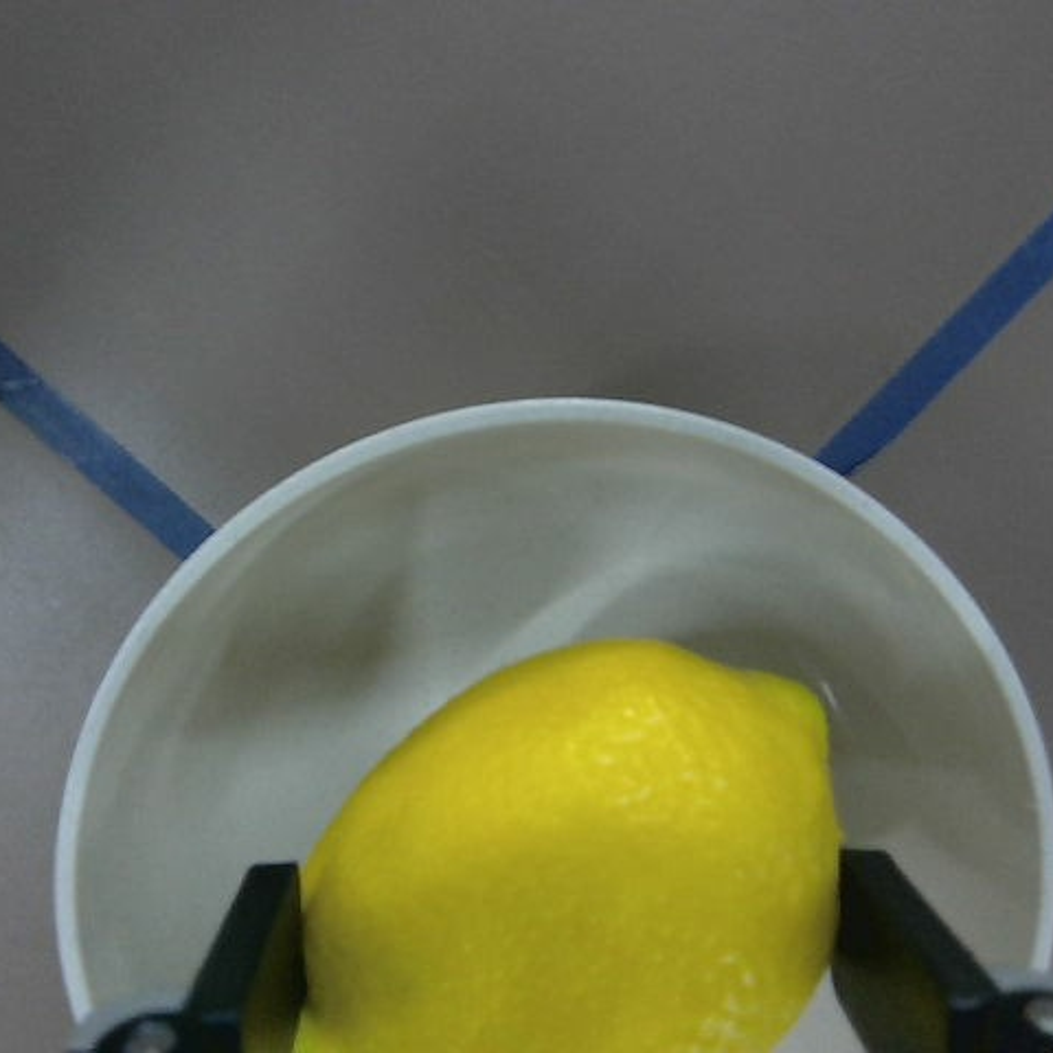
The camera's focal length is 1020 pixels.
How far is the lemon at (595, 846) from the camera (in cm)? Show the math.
True span ≈ 7.8 cm
Edges: (316, 846), (836, 846)
Apparent span = 836 − 316 = 520 px
Distance from the camera = focal length × true span / apparent span = 1020 × 7.8 / 520 = 15.3 cm
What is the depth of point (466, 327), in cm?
21.3
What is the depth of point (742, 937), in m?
0.14
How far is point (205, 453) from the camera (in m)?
0.21
